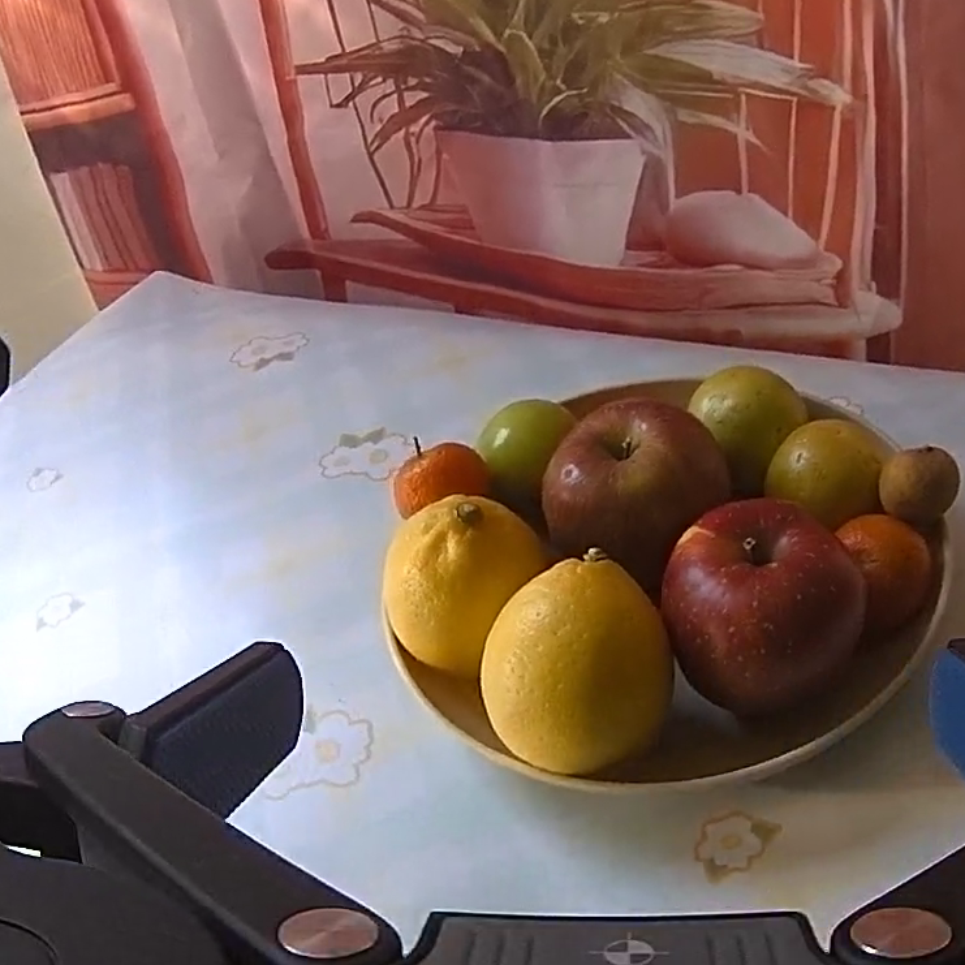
If the orange at (896, 565) is towed to the right on screen, is it being pulled toward the lemon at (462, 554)?
Options: no | yes
=> no
If the arm picks up the red apple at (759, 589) and sets it down on the lemon, is its sideways motion in the image rightward?
Options: yes | no
=> no
In a list sorted by decreasing x-coordinate, would an object exactly at the image centre come before or after the red apple?
Options: before | after
=> after
